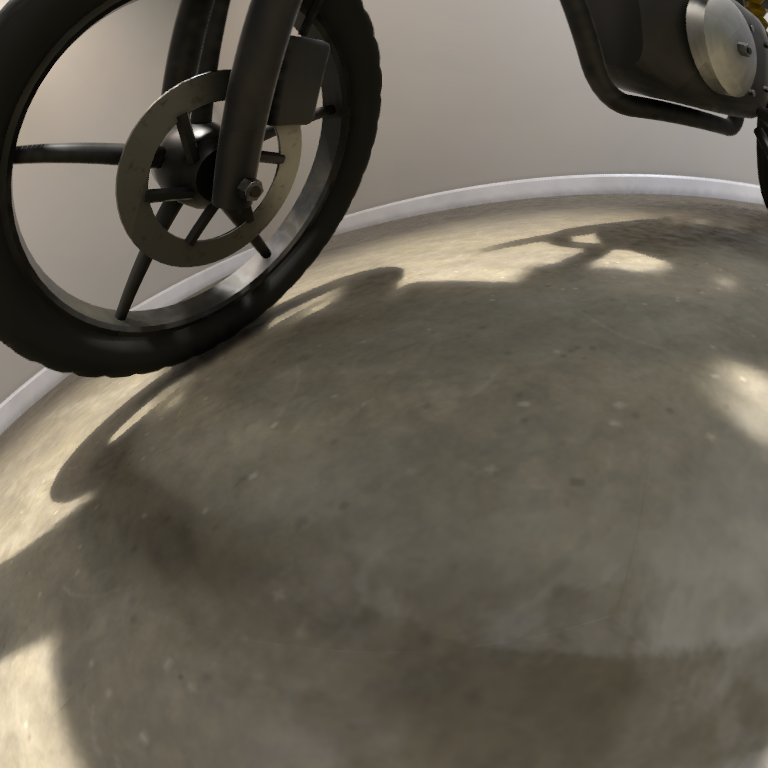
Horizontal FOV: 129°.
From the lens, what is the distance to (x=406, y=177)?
1.578 m

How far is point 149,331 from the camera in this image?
355 millimetres

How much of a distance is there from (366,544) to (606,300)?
0.299 m

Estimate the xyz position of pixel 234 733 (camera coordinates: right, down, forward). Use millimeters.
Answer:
(-54, 127, 67)

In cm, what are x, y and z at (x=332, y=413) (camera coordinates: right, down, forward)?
(-3.6, 2.1, 23.6)

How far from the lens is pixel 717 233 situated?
15.86 inches

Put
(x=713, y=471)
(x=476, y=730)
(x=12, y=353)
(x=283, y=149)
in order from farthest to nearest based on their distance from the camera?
(x=12, y=353) > (x=283, y=149) > (x=713, y=471) > (x=476, y=730)

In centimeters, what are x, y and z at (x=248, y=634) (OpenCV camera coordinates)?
(-5.6, 10.4, 10.7)

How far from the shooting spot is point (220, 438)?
247 mm

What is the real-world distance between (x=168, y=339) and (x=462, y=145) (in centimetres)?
164.3

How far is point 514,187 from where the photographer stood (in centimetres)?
139.4

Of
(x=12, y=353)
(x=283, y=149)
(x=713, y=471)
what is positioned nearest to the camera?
(x=713, y=471)

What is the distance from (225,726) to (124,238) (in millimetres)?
1971

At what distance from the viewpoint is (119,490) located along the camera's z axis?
0.219 meters

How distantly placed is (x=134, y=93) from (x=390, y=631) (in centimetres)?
250.2

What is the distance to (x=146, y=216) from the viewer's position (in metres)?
0.235

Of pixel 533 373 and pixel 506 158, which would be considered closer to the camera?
pixel 533 373

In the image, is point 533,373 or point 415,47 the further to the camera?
point 415,47

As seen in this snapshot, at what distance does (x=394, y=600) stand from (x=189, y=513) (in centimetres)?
14.4

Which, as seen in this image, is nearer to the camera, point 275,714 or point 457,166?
point 275,714

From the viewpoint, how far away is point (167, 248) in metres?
0.280

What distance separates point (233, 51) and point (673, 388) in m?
2.747

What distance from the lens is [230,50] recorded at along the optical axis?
1309 millimetres
